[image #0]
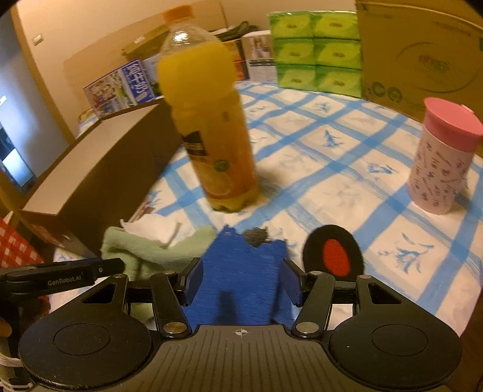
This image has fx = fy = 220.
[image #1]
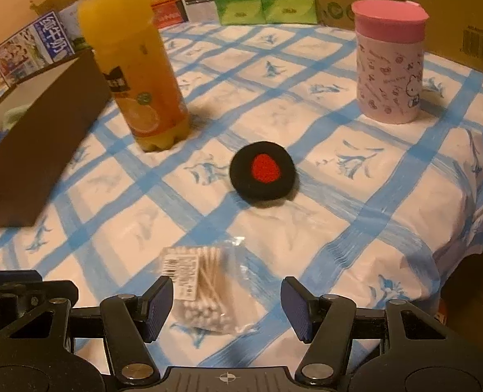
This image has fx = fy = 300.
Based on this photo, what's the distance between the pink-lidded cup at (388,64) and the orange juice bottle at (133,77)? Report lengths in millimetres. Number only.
291
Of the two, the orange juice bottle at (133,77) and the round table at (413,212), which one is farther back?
orange juice bottle
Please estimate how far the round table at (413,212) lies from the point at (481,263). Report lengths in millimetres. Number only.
689
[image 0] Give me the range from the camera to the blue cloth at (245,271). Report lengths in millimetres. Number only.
209
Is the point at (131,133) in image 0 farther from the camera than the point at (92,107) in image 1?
no
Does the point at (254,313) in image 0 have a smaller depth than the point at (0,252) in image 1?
yes
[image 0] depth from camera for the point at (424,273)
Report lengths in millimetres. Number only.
186
